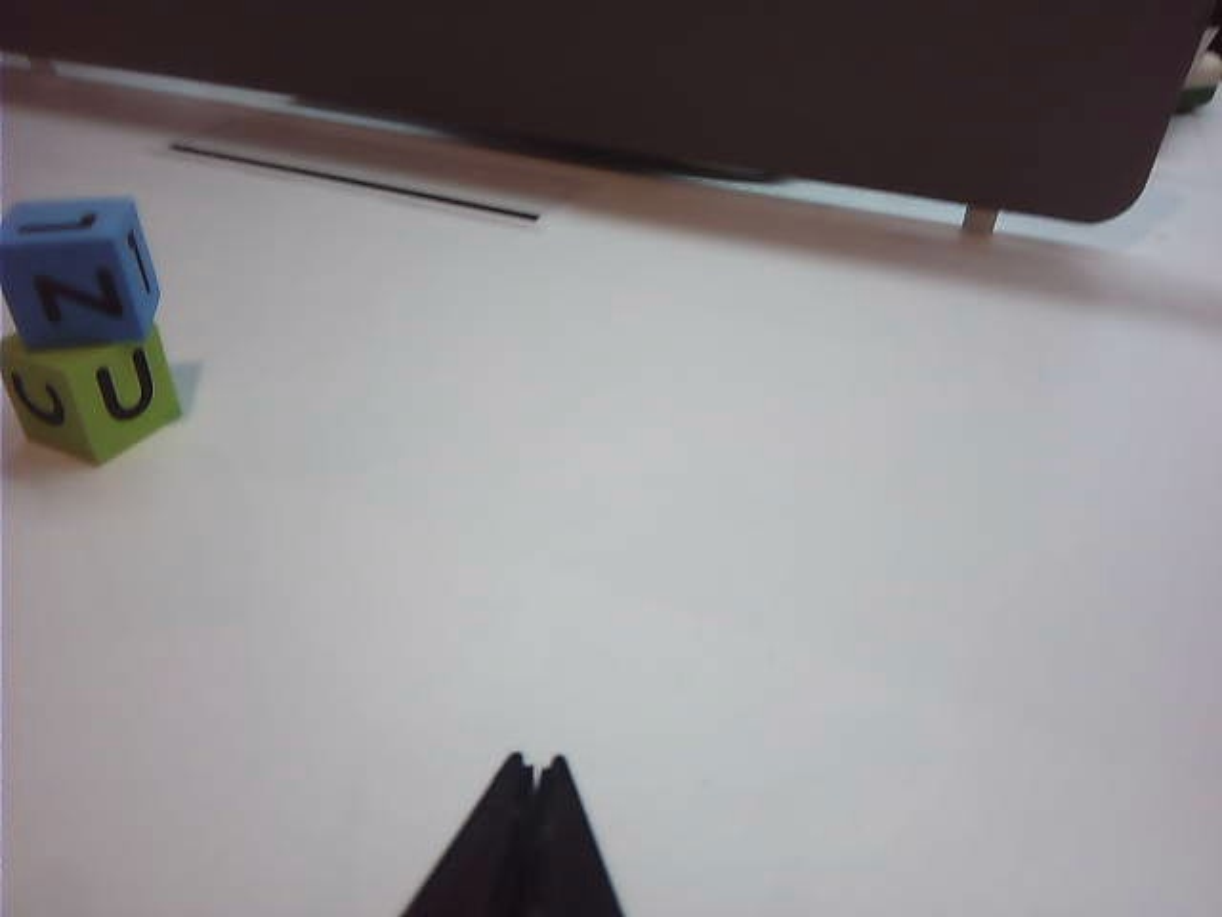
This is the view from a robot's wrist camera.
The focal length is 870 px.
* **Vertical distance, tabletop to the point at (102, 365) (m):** 0.044
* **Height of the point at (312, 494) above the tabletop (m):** 0.000
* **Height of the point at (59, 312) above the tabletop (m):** 0.069
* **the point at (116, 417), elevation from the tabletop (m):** 0.018
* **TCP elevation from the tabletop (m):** 0.165
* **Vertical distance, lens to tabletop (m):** 0.252
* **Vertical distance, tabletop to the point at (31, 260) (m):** 0.094
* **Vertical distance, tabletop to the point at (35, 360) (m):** 0.052
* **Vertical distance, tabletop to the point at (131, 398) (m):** 0.022
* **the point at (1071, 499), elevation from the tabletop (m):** 0.000
